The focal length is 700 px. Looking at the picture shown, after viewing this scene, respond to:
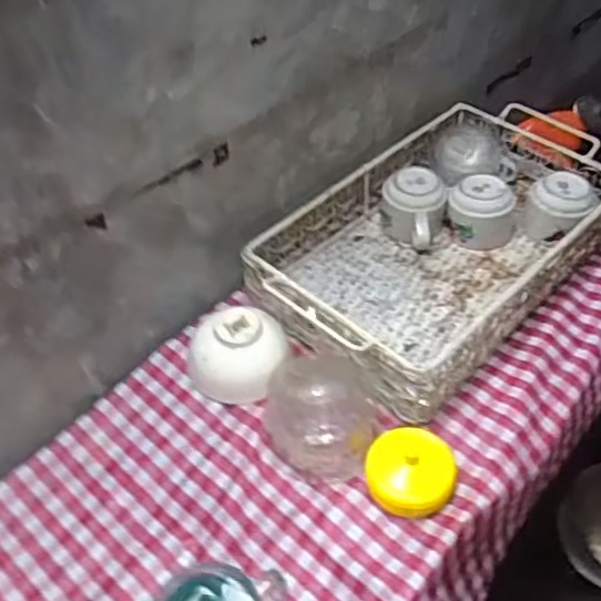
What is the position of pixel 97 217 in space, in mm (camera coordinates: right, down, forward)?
(-178, -72, 615)

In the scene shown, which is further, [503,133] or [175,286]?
[503,133]

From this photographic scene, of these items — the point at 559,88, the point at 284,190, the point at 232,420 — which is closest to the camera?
the point at 232,420

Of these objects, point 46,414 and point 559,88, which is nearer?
point 46,414

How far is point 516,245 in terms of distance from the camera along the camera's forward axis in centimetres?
84.9

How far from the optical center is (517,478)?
2.132ft

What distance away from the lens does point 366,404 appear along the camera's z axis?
654 mm

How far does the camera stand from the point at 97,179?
1.947ft

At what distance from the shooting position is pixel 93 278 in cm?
65.1

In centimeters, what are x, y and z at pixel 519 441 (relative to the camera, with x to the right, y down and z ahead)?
(21.1, 13.6, 66.4)

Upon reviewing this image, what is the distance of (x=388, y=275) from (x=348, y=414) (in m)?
0.23

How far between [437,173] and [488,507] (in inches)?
16.42

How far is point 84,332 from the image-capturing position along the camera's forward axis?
0.67 metres

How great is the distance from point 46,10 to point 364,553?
49.1 centimetres

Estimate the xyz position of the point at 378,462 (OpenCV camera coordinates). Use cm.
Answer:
(7.2, 14.8, 63.6)

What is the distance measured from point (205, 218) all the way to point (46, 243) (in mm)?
176

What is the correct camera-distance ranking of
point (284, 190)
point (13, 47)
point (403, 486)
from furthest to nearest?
point (284, 190), point (403, 486), point (13, 47)

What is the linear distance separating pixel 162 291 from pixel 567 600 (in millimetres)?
894

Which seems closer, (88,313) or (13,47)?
(13,47)

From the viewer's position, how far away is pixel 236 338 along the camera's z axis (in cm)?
69.6

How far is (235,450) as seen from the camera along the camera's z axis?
26.61 inches

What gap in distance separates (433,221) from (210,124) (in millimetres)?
308

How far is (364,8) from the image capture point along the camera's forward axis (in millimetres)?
734
